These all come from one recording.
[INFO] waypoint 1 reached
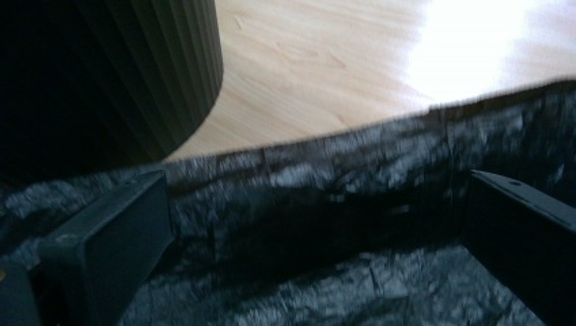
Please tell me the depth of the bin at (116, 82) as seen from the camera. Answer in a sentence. Along the camera's viewing axis, the bin at (116, 82) is 13.4 cm out.
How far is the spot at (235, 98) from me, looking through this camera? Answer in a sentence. The spot at (235, 98) sits 21.7 cm from the camera.
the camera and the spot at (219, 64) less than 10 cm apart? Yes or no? no
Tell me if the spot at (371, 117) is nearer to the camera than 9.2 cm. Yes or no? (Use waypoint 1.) no
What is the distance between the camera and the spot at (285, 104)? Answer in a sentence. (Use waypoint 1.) Seen from the camera, the spot at (285, 104) lies at a depth of 21.5 cm.
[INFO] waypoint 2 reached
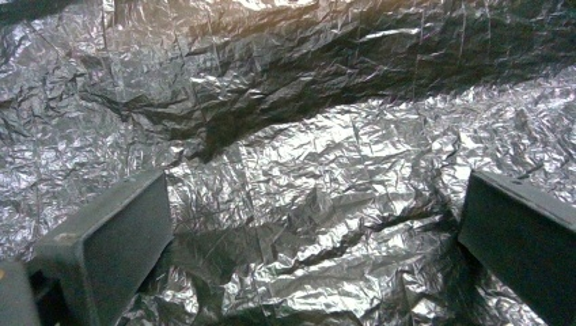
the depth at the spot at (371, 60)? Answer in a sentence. Seen from the camera, the spot at (371, 60) lies at a depth of 12.6 cm.
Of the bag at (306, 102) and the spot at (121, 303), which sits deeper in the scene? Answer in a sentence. Of the pair the bag at (306, 102) and the spot at (121, 303), the one farther out is the bag at (306, 102).
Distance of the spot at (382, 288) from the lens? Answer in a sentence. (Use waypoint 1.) The z-distance from the camera to the spot at (382, 288) is 15.1 cm.
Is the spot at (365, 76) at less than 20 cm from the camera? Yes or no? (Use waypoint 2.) yes
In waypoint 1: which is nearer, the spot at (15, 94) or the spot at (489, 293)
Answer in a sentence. Between the spot at (15, 94) and the spot at (489, 293), the lens is nearest to the spot at (15, 94).
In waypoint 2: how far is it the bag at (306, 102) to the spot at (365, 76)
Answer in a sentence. distance from the bag at (306, 102) to the spot at (365, 76) is roughly 2.8 cm
